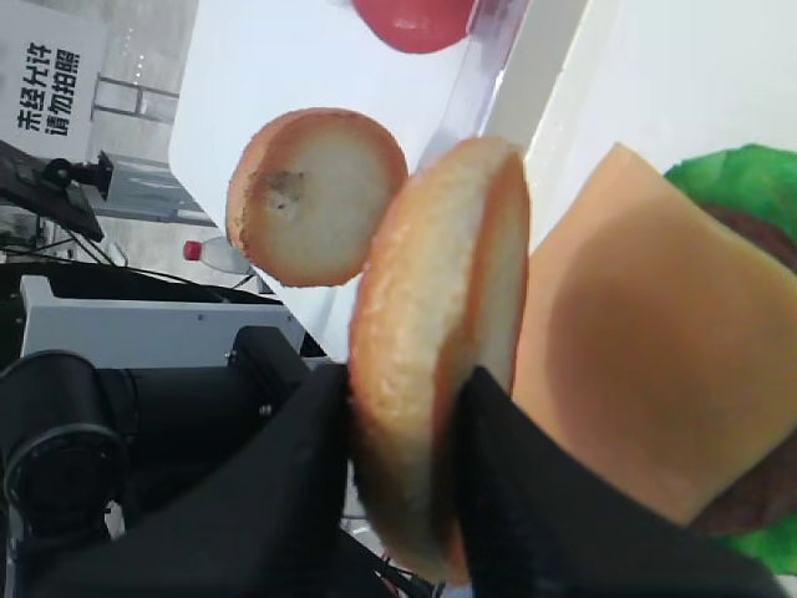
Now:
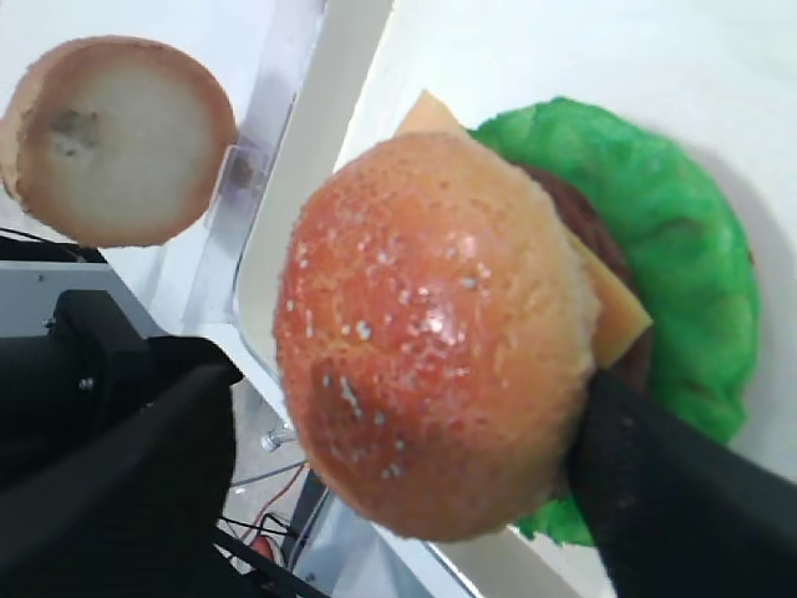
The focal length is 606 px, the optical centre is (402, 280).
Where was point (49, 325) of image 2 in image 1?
[230, 357]
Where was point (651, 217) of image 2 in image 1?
out of view
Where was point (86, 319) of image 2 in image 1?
[261, 352]
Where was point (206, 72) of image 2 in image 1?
[388, 135]
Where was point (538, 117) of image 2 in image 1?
[728, 163]
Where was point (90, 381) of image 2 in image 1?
[269, 407]
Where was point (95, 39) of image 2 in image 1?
[304, 111]
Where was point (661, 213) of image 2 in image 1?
out of view
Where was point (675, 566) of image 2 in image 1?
on the gripper
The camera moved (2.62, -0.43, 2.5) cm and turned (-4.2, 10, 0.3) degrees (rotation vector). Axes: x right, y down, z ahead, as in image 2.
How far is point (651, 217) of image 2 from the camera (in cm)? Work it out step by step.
In image 1: out of view, so can't triangulate
Depth ≈ 15.1 cm
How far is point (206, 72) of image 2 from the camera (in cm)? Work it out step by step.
In image 1: (388, 135)
Lens distortion: small
Without the rotation = (388, 135) rotated by (4.2, -10, -0.3) degrees = (278, 84)
Disparity in x = 278 − 206 = 72 px
Pixels from centre = 278 − 402 = -124 px
Depth = (focal length × move right − pixels from centre × move ahead) / disparity = (606 × 2.62 − (-124) × 2.5) / 72 = (1587.72 − (-310)) / 72 = 1897.72 / 72 = 26.4 cm
